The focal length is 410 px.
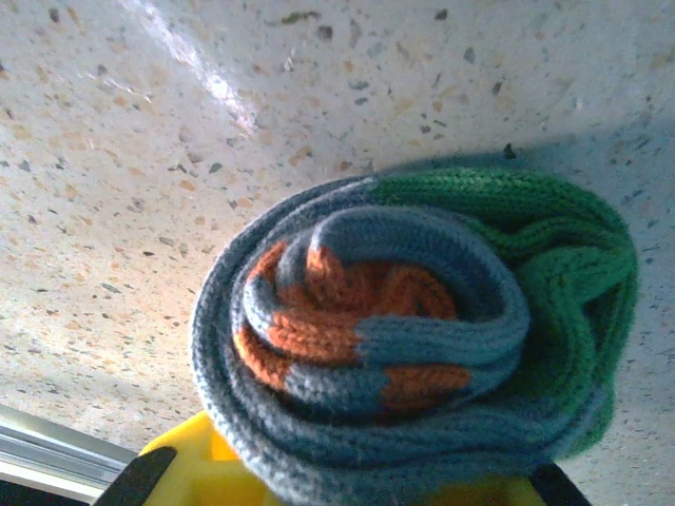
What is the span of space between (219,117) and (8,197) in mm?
52

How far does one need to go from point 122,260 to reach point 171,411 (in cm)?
8.8

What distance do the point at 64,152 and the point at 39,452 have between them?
0.675 ft

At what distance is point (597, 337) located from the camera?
0.073 m

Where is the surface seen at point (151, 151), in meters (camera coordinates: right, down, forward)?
(-0.034, -0.018, 0.074)

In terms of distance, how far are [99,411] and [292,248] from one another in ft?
0.483

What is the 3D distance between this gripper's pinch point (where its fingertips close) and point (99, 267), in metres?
0.067

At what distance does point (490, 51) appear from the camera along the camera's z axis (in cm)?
5.9

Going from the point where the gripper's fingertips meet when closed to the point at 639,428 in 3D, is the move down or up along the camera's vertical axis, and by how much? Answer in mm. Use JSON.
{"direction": "down", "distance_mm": 29}

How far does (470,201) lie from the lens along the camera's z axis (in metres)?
0.071

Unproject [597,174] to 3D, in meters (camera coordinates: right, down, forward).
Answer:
(0.046, -0.014, 0.072)

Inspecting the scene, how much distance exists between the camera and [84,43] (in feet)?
0.201

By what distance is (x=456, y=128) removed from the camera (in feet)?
0.221

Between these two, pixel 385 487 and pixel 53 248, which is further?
pixel 53 248

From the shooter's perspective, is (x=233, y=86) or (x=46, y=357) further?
(x=46, y=357)

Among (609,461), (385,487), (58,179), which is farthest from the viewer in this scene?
(609,461)

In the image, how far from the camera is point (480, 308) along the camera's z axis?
0.221 ft

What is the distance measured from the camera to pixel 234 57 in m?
0.061

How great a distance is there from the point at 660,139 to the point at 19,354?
179mm

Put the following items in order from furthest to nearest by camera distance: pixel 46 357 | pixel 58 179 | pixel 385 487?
pixel 46 357
pixel 58 179
pixel 385 487

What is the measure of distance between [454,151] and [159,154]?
53mm

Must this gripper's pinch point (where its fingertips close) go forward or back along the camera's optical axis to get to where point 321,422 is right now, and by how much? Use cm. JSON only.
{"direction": "back", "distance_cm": 3.4}

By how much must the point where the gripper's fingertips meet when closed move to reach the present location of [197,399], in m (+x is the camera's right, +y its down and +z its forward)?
(-0.052, 0.019, 0.057)

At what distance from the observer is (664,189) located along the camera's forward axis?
0.073m

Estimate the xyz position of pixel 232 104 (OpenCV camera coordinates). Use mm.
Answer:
(-17, -24, 67)

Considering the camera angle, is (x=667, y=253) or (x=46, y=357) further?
(x=46, y=357)

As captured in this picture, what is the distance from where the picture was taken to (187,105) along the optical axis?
0.221ft
